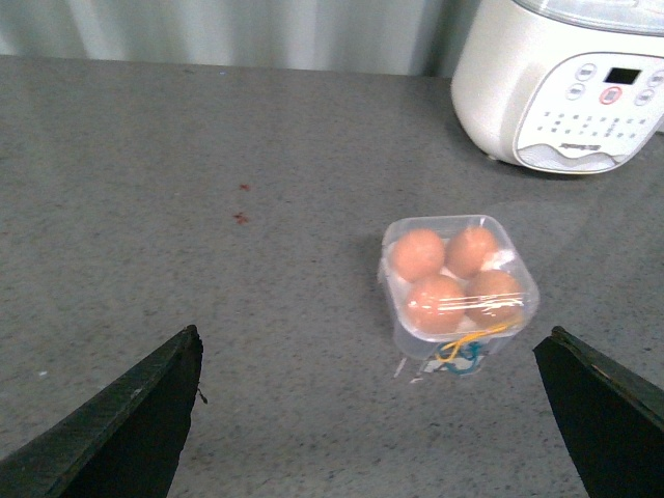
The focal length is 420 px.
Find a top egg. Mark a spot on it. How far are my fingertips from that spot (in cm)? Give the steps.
Where the fingertips would meet: pixel (367, 342), depth ≈ 10.2 cm
Top egg: pixel (473, 244), depth ≈ 32.0 cm
Forward = object depth - fingertip depth = 32.0 - 10.2 = 21.8 cm
Right of the fingertips ≈ 10.1 cm
Down from the fingertips ≈ -3.0 cm
Total distance = √(forward² + right² + down²) = √(21.8² + 10.1² + (-3.0)²) = 24.2 cm
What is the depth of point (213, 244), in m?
0.371
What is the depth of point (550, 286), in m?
0.378
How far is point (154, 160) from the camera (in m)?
0.446
